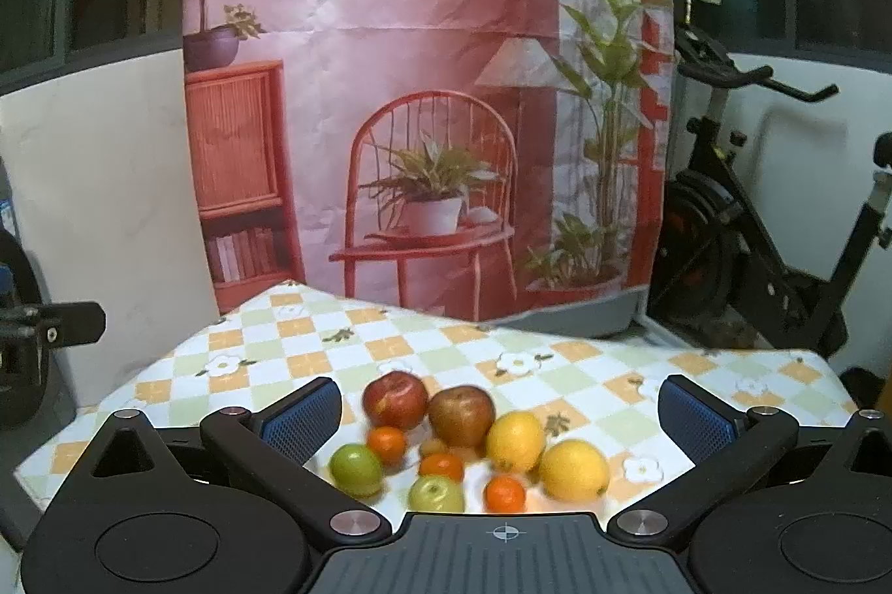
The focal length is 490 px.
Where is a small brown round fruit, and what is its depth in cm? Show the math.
Pixel: (458, 412)
Edge pixels: (429, 416), (494, 416)
Span in the image = 494 − 429 = 65 px
Physical span ≈ 6.2 cm
Depth = focal length × physical span ÷ span in the image = 490 × 6.2 ÷ 65 = 46.7 cm
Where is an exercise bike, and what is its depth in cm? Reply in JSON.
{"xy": [719, 258], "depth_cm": 135.1}
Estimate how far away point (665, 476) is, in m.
0.418
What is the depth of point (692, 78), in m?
1.121
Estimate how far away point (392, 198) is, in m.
1.063
